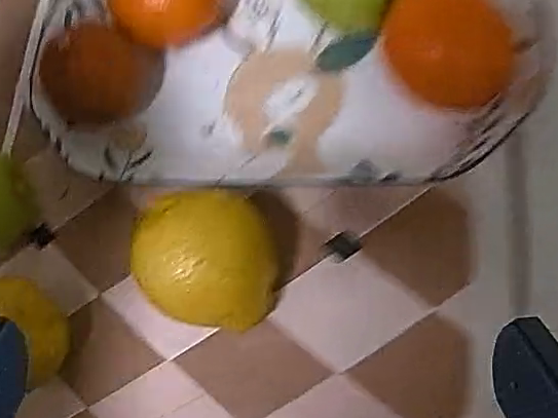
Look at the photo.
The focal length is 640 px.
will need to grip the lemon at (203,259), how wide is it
2.5 inches.
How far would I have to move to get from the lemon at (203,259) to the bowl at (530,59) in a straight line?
6.8 inches.
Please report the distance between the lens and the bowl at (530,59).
10.8 inches.
